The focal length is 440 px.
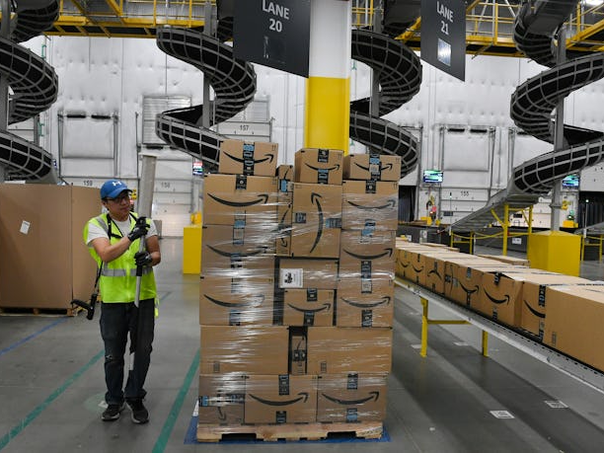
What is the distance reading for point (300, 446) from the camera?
9.84ft

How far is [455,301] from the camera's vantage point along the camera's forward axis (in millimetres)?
4186

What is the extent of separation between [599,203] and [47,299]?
74.5ft

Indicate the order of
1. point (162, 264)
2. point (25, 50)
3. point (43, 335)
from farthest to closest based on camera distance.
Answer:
1. point (162, 264)
2. point (25, 50)
3. point (43, 335)

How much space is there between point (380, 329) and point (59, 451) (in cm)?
231

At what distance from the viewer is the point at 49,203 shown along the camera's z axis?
6.01 meters

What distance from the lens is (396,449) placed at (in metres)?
3.00

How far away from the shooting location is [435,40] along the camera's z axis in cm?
473

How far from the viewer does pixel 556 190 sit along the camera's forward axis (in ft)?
35.4

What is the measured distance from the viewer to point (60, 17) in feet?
40.3

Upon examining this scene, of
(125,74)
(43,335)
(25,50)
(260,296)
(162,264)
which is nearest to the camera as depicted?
(260,296)

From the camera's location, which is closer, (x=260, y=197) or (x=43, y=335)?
(x=260, y=197)

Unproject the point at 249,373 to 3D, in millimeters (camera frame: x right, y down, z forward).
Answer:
(-375, 1041, 3089)

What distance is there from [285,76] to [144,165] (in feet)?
56.5

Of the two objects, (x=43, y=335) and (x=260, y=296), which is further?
(x=43, y=335)

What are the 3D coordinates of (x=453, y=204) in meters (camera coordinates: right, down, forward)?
(6.73, -0.97, 19.66)

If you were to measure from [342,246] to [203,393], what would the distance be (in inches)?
56.2

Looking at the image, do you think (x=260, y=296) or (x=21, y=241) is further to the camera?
(x=21, y=241)

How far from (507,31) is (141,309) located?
17.1 meters

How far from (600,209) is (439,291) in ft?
66.3

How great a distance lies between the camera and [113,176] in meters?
18.4

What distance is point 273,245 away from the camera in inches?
123

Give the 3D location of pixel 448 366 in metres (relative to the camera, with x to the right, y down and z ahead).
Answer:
(1.57, 1.50, 4.72)
